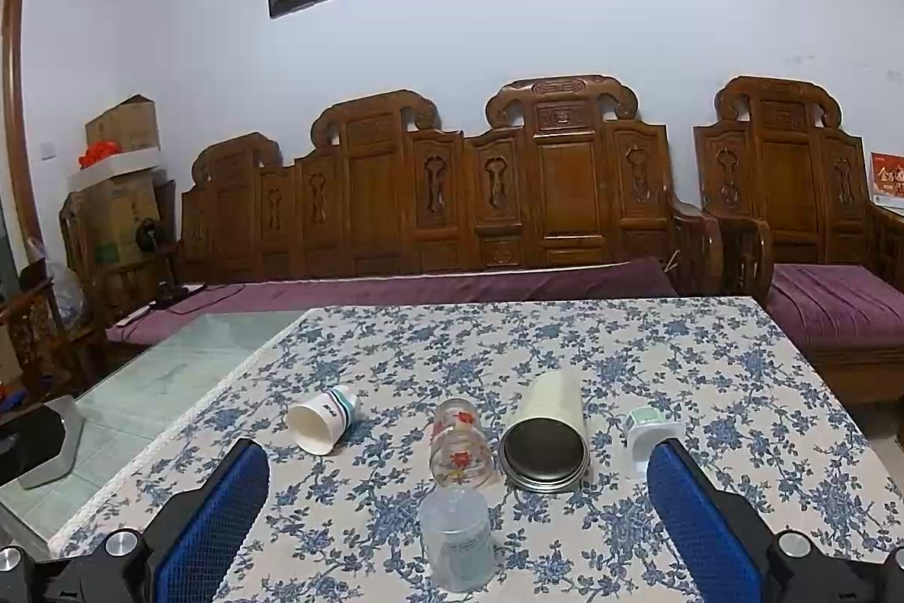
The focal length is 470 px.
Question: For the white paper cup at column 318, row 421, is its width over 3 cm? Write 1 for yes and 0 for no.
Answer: 1

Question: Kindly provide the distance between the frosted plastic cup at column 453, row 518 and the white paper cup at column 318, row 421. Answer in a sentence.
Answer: That's roughly 26.6 cm.

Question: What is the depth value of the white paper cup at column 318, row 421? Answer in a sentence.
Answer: It's roughly 54.5 cm from the lens.

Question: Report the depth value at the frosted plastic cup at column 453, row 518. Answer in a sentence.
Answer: It's roughly 34.0 cm from the lens.

